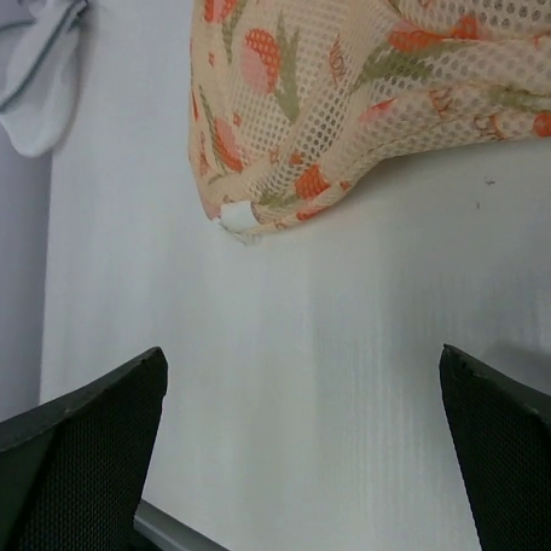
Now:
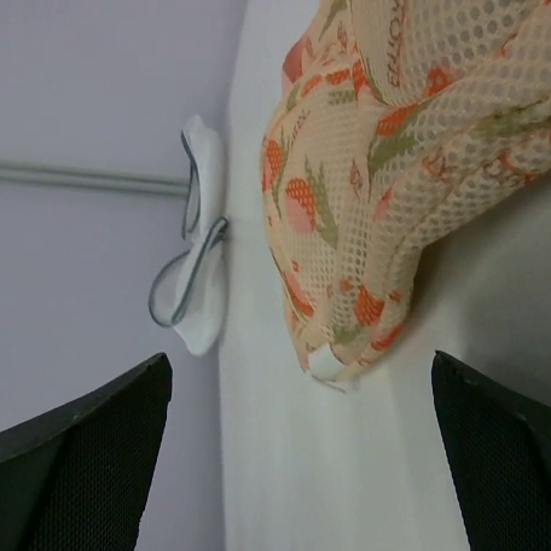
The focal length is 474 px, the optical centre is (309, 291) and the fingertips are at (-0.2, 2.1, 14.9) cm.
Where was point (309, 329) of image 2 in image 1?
[232, 182]
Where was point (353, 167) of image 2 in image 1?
[335, 50]
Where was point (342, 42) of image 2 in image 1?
out of view
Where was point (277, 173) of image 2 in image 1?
[233, 9]
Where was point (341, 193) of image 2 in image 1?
[312, 68]
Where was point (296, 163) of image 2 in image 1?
[267, 14]
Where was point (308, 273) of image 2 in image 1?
[251, 132]
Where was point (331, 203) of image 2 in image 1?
[298, 74]
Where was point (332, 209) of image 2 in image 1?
[298, 80]
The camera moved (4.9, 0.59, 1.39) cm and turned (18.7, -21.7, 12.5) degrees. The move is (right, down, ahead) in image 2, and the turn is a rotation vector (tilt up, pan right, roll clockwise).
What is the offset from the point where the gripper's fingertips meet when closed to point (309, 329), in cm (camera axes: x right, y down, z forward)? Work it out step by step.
In image 1: (232, 182)
Lens distortion: small
Without the rotation = (232, 182) rotated by (-18.7, 21.7, -12.5) degrees = (409, 338)
Shift in x = 409 − 309 = 100 px
Pixels from centre = 409 − 309 = 100 px
Depth = (focal length × move right − pixels from centre × move ahead) ÷ shift = (474 × 4.9 − 100 × 1.39) ÷ 100 = (2322.6 − 139) ÷ 100 = 2183.6 ÷ 100 = 21.8 cm
Right of the camera = (x − centre x) × depth ÷ focal length = (309 − 309) × 21.8 ÷ 474 = 0.0 cm
Down from the camera = (y − centre y) × depth ÷ focal length = (329 − 291) × 21.8 ÷ 474 = 1.7 cm
From the fingertips = (right, down, depth) − fingertips = (0.0, 1.7, 21.8) − (-0.2, 2.1, 14.9) = (0.2, -0.4, 6.9) cm
If I closed now, would that point be between the fingertips? no
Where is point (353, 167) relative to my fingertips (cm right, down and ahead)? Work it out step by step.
In image 1: (335, 50)
Lens distortion: small
Without the rotation = (335, 50) rotated by (-18.7, 21.7, -12.5) degrees = (478, 193)
Shift in x = 478 − 353 = 125 px
Pixels from centre = 478 − 309 = 169 px
Depth = (focal length × move right − pixels from centre × move ahead) ÷ shift = (474 × 4.9 − 169 × 1.39) ÷ 125 = (2322.6 − 234.91) ÷ 125 = 2087.69 ÷ 125 = 16.7 cm
Right of the camera = (x − centre x) × depth ÷ focal length = (353 − 309) × 16.7 ÷ 474 = 1.6 cm
Down from the camera = (y − centre y) × depth ÷ focal length = (167 − 291) × 16.7 ÷ 474 = -4.4 cm
From the fingertips = (right, down, depth) − fingertips = (1.6, -4.4, 16.7) − (-0.2, 2.1, 14.9) = (1.8, -6.5, 1.8) cm
If I closed now, would that point be between the fingertips? no
